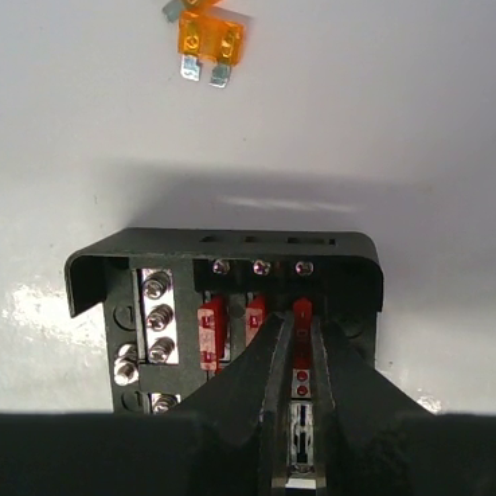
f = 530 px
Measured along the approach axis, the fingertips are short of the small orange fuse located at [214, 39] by 0.067 metres.
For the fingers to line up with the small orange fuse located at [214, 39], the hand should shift 0.023 metres left.
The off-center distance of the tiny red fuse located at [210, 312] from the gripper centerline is 0.024 metres left.
